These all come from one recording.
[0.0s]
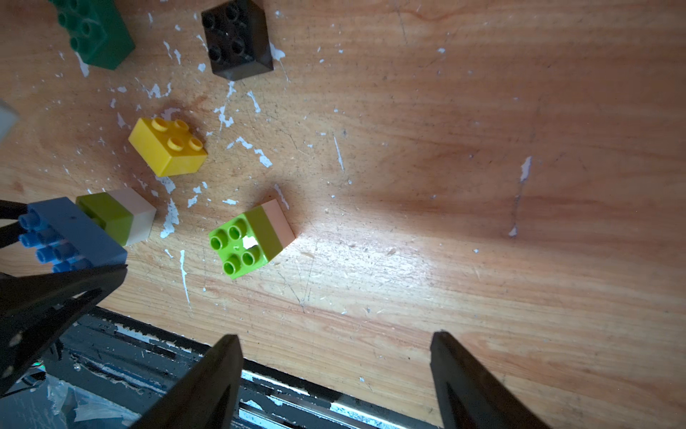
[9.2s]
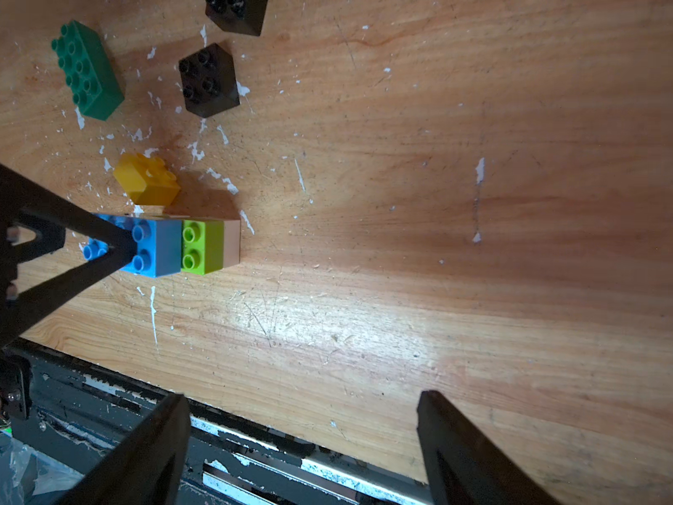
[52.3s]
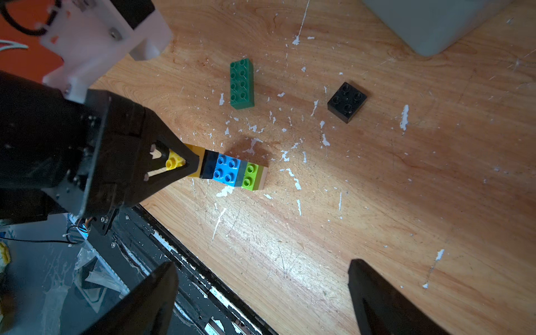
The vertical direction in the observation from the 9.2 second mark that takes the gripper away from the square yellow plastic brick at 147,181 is down.
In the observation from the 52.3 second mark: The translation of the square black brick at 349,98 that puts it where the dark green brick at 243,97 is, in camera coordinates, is 131 millimeters to the left, 19 millimeters up and 53 millimeters forward.
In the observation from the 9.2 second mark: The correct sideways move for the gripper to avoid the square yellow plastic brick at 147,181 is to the right.
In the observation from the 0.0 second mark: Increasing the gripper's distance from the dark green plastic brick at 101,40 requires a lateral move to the right.
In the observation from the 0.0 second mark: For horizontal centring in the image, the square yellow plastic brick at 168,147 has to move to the right.
